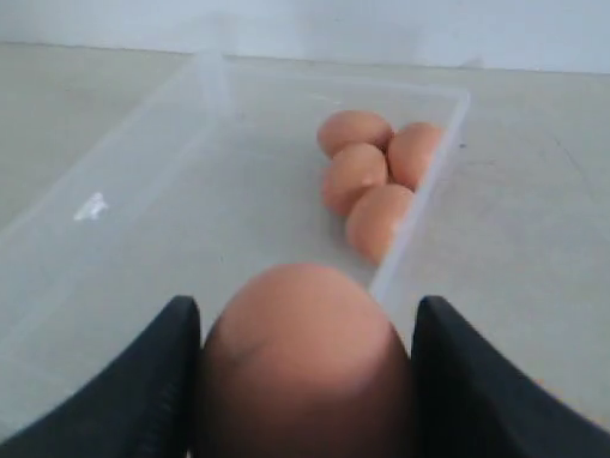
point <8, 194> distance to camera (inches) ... 20.9
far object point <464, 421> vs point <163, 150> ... point <163, 150>
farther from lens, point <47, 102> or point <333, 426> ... point <47, 102>
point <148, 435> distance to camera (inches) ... 3.3
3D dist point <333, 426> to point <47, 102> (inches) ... 25.7
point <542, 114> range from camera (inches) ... 19.2
